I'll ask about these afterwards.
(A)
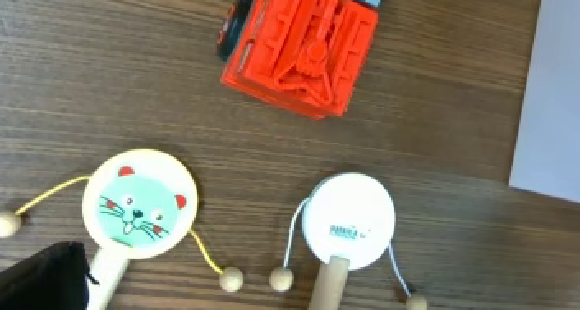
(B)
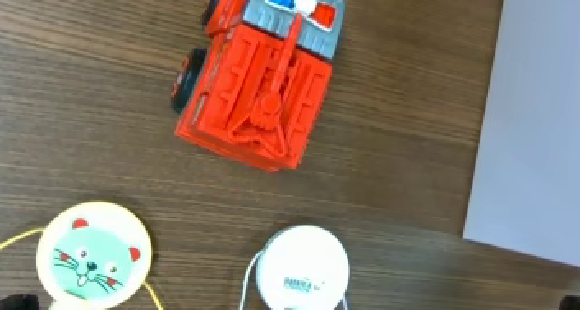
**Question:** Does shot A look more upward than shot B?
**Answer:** No.

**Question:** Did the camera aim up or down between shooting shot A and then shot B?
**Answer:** Up.

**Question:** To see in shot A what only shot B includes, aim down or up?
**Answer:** Up.

